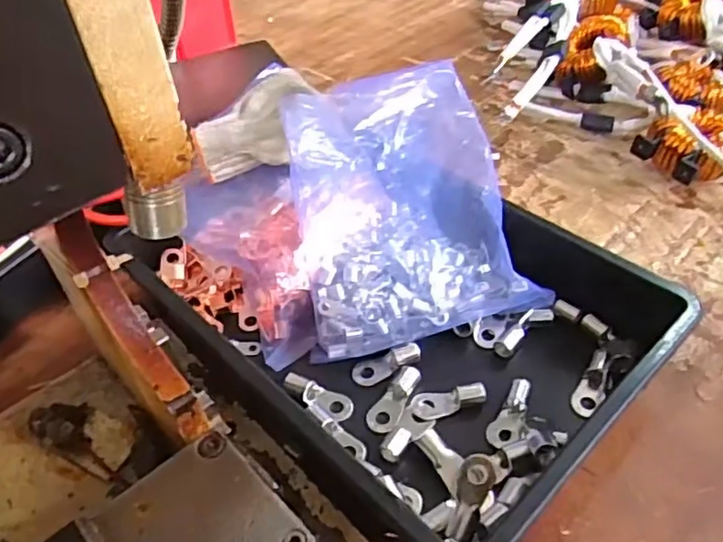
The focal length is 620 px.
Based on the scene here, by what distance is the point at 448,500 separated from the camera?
1.224 ft

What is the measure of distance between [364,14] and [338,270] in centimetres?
57.1

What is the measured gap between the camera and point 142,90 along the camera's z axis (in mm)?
133

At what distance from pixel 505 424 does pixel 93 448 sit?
0.270m

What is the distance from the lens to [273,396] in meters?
0.376

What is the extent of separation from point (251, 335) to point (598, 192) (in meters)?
0.346

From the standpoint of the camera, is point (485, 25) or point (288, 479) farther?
point (485, 25)

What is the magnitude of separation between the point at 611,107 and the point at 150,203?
1.916 ft

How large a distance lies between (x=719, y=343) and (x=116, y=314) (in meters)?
0.412

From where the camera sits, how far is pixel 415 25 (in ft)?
2.812

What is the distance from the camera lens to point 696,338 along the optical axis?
45.5 centimetres

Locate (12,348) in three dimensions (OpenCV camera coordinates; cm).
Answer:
(-27.4, 6.1, 48.7)

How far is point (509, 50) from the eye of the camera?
621 mm

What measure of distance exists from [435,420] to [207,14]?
616 mm

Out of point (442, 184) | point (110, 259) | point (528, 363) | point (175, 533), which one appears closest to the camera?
point (175, 533)

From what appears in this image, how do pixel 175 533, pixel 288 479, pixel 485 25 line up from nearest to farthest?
pixel 175 533 → pixel 288 479 → pixel 485 25

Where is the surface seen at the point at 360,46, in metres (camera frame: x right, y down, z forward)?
(-0.002, -0.298, 0.821)

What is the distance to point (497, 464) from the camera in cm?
39.6

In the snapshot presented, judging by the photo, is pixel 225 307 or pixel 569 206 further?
pixel 569 206

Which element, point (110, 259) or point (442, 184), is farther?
point (442, 184)

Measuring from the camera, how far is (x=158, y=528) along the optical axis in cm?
29.3

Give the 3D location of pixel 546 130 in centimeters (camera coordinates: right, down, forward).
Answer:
(19.5, -14.8, 65.4)

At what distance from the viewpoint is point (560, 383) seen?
0.430m
